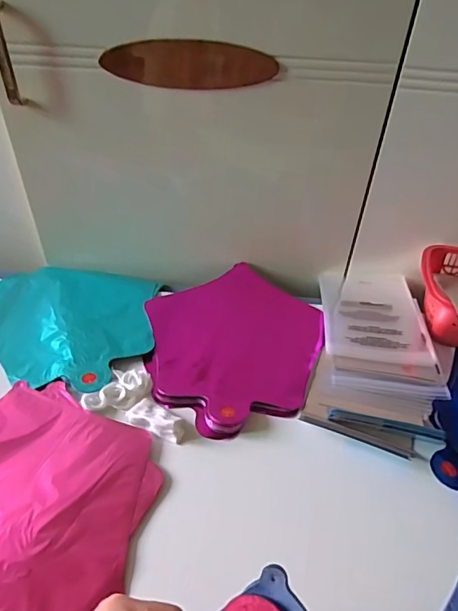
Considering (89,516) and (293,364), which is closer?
(89,516)

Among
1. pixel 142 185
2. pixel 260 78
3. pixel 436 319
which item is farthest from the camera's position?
pixel 142 185

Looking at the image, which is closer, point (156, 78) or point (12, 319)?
point (156, 78)

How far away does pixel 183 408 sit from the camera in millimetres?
493

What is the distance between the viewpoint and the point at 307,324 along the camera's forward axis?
0.585 meters

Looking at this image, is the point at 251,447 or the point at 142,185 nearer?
the point at 251,447

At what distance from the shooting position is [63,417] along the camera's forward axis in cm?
47.0

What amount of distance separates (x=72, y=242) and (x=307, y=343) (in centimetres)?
36.3

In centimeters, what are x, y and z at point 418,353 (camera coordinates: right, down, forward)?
(22.5, 5.7, 53.4)

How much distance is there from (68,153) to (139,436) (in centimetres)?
38.5

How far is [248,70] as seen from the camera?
1.664 ft

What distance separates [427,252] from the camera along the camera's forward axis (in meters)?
0.610

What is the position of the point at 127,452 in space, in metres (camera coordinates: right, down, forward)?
(-0.100, 0.144, 0.442)

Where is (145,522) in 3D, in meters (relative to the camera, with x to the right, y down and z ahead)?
(-0.074, 0.192, 0.399)

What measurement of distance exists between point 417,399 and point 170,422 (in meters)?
0.271

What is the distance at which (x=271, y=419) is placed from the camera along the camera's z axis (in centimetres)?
48.5

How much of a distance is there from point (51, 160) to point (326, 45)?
1.518 feet

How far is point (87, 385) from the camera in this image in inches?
19.46

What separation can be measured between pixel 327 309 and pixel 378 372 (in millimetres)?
116

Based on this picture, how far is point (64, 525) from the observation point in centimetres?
38.7

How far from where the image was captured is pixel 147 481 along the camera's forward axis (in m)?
0.422

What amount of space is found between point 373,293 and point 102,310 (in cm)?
38.1

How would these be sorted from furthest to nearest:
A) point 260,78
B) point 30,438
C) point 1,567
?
point 260,78 → point 30,438 → point 1,567
